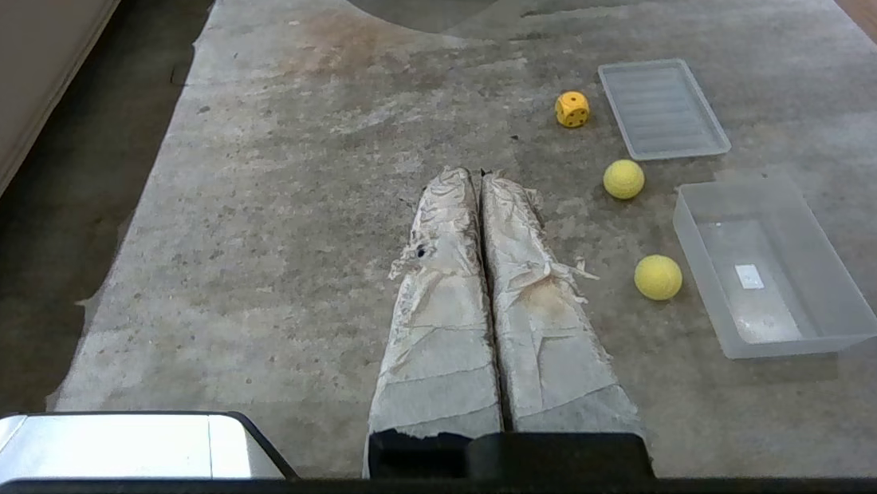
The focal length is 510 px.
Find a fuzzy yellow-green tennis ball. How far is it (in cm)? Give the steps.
Pixel: (658, 271)
Edge pixels: (658, 254), (658, 300)
Size in pixels = 300 - 254 = 46 px
True size ~ 6.7 cm
Distance = focal length * true size / size in pixels = 510 * 6.7 / 46 = 74.3 cm
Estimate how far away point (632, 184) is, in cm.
85.7
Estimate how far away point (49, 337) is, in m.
0.826
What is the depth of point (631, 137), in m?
0.981
